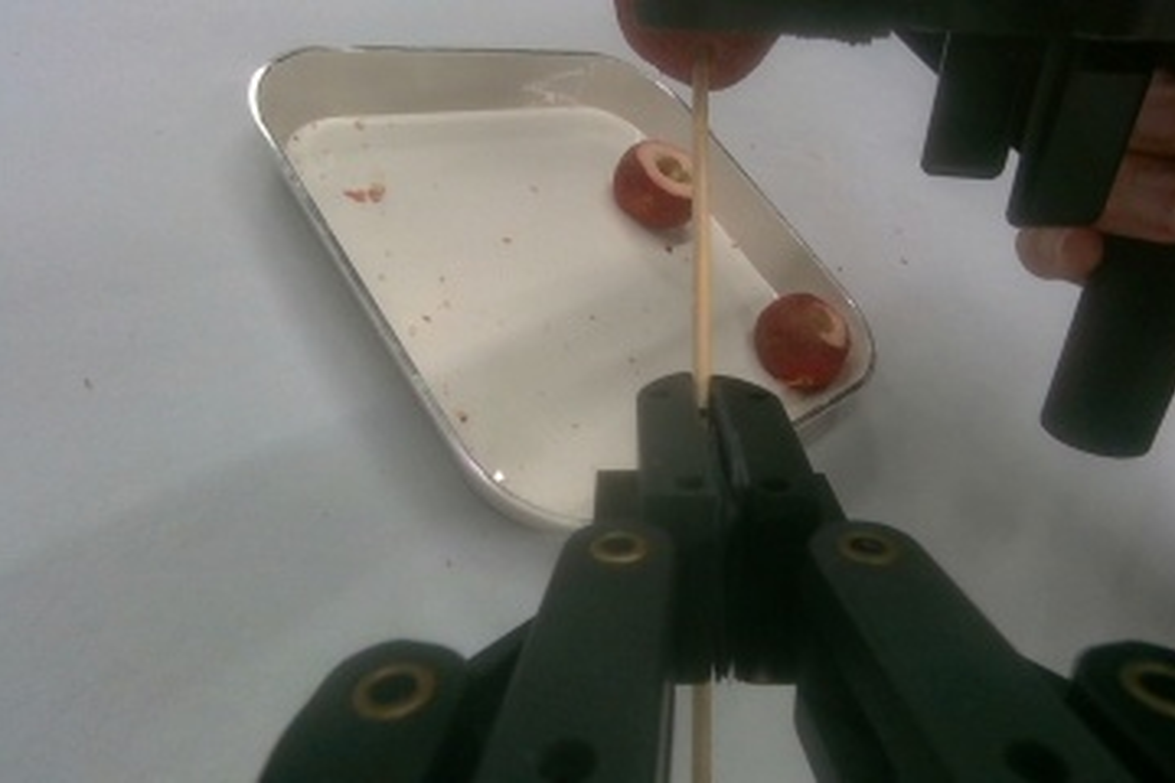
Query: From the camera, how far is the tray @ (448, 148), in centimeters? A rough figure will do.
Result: 21 centimeters.
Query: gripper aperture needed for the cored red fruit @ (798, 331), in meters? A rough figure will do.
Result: 0.03 meters.
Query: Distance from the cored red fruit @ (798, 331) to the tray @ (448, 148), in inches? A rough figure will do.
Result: 5 inches.
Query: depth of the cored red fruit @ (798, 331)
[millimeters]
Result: 212 millimeters.
